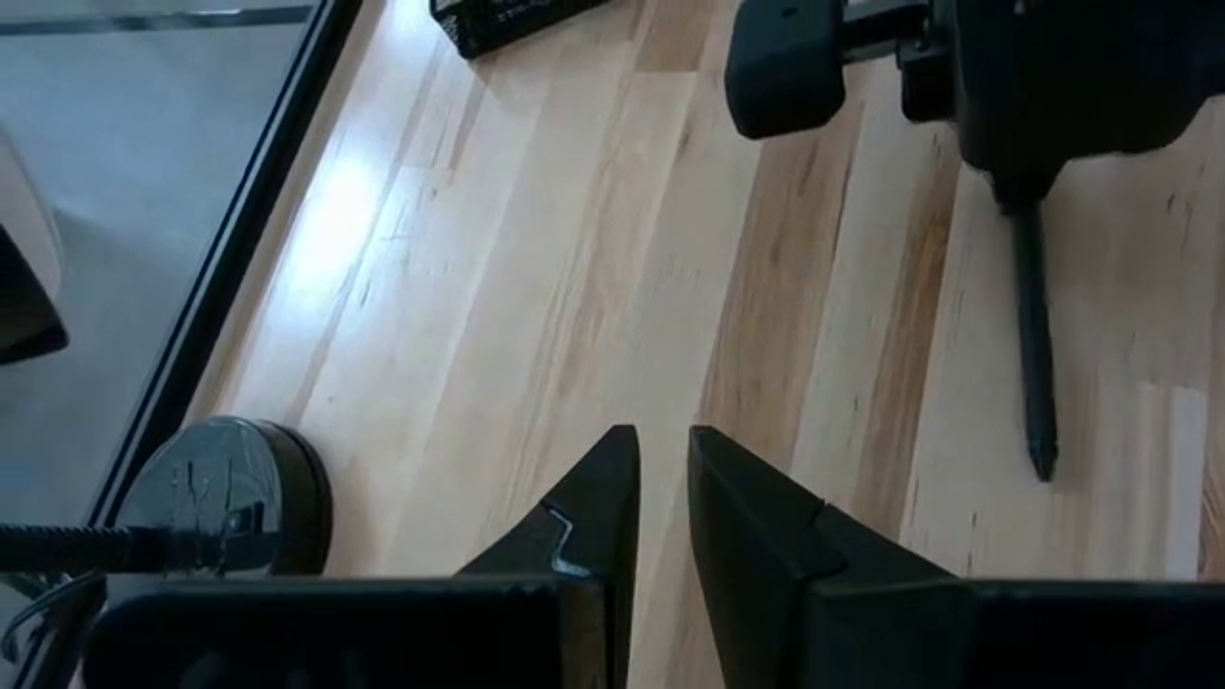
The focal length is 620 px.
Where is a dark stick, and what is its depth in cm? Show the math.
Position in the image: (1026, 217)
Opposite edges: (1023, 208), (1047, 481)
Size in pixels = √((1047 − 1023)² + (481 − 208)²) = 274 px
Actual size ≈ 10.2 cm
Depth = focal length × actual size / size in pixels = 620 × 10.2 / 274 = 23.1 cm
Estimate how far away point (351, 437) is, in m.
0.332
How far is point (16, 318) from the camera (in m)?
0.155
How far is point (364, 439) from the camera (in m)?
0.328
